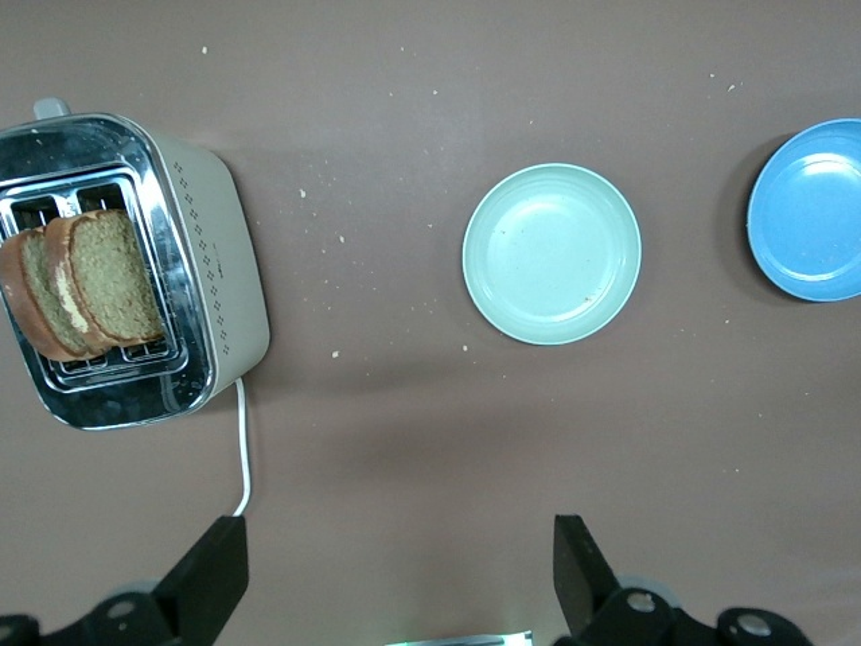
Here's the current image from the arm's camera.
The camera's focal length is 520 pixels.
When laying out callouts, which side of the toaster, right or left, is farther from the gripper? left
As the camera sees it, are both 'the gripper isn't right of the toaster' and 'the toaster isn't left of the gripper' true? no
